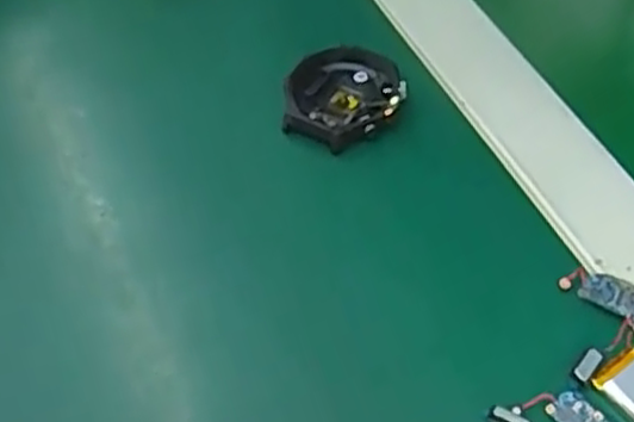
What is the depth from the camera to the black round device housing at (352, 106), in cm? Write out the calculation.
Edges: (284, 98), (407, 98)
True span parallel to the image plane ≈ 5.3 cm
Span in the image = 407 - 284 = 123 px
Focal length ≈ 800 px
Depth = focal length * true span / span in the image = 800 * 5.3 / 123 = 34.5 cm
